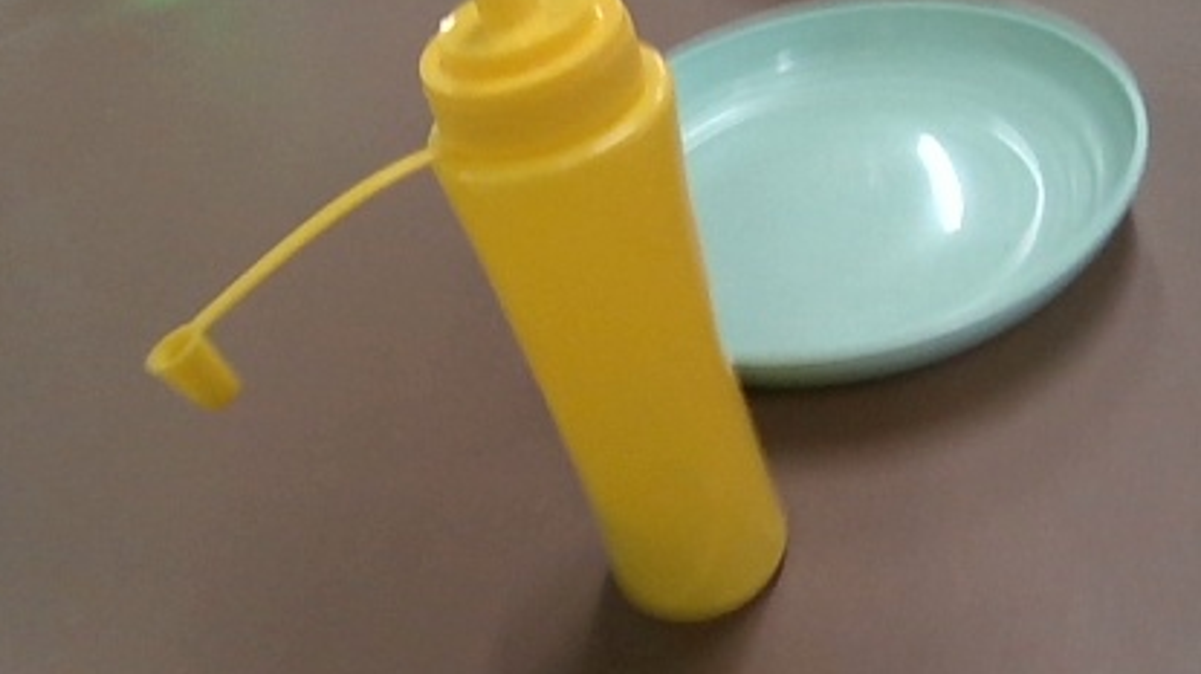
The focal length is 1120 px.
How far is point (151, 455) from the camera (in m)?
0.38
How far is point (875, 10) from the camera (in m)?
0.43
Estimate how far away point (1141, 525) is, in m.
0.27
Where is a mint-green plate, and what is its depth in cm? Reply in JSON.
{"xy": [915, 160], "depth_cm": 38.3}
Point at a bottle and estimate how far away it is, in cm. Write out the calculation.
Location: (554, 143)
Endpoints: (480, 253), (690, 200)
Span in pixels = √((690 − 480)² + (253 − 200)²) = 217 px
Physical span ≈ 3.9 cm
Depth = focal length × physical span ÷ span in pixels = 1120 × 3.9 ÷ 217 = 20.1 cm
